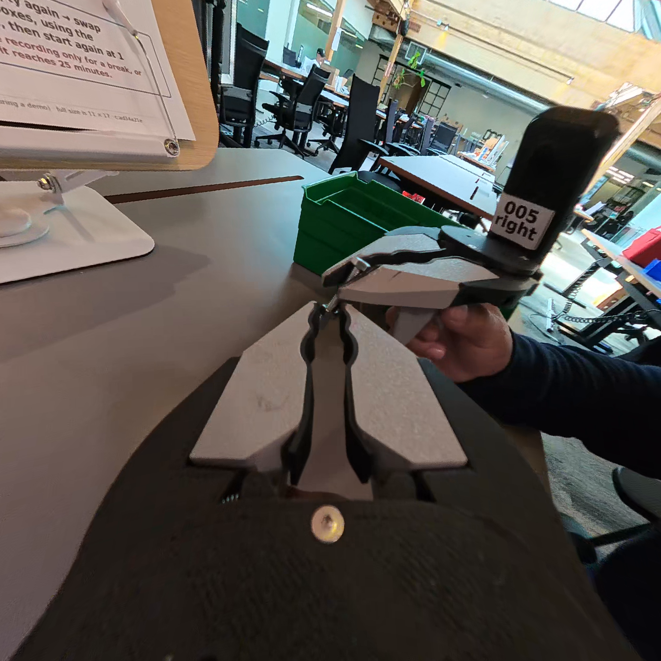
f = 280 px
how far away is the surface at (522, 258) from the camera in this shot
19.5 cm
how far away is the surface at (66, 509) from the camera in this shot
14.5 cm
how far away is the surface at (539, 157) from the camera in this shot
17.0 cm
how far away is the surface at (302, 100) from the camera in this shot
325.7 cm
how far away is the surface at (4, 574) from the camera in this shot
12.3 cm
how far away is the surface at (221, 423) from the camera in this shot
7.2 cm
